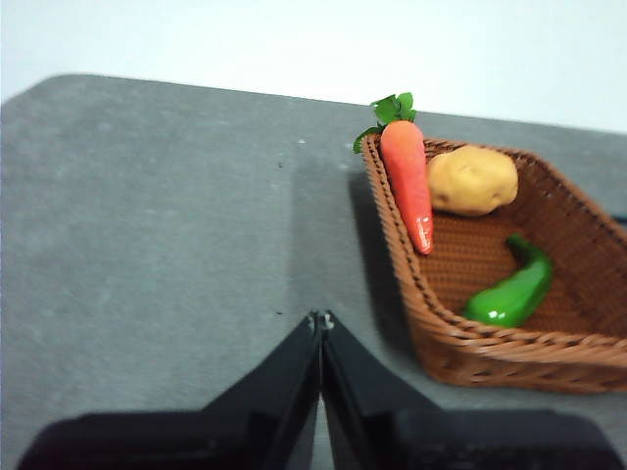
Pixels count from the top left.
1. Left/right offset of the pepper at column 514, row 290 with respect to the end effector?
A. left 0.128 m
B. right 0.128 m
B
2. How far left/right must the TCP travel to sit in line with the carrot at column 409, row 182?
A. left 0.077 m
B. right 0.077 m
B
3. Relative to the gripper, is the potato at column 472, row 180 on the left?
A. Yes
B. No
B
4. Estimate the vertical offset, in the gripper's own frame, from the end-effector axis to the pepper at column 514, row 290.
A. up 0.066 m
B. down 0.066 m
B
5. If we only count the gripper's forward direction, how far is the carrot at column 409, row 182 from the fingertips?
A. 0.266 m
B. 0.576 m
A
